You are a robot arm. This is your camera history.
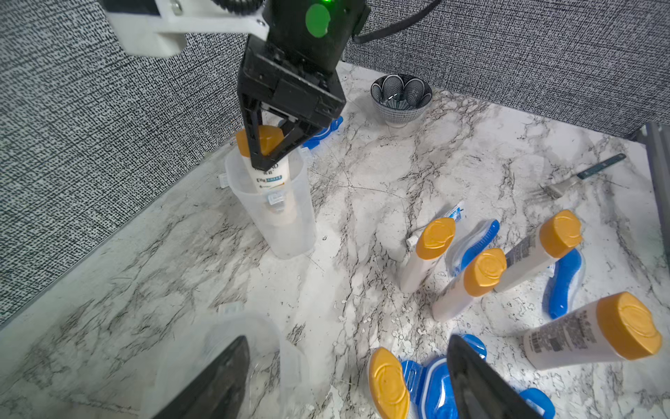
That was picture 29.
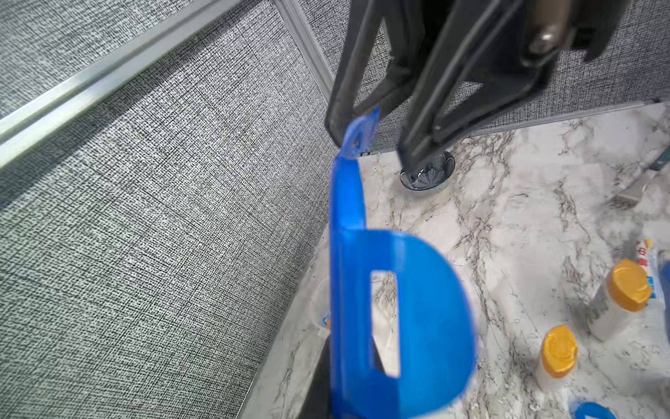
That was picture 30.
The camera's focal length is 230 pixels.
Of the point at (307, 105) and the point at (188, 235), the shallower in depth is the point at (188, 235).
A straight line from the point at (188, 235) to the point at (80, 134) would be 183 mm long.
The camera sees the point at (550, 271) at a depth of 337 mm.
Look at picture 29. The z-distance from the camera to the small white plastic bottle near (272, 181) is 220 mm.
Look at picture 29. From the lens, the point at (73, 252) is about 317 mm away.
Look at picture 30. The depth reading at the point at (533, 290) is 334 mm.
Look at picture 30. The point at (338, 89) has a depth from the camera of 112 mm.
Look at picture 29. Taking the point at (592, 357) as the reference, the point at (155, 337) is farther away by 79 mm.
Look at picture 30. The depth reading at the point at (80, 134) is 303 mm.
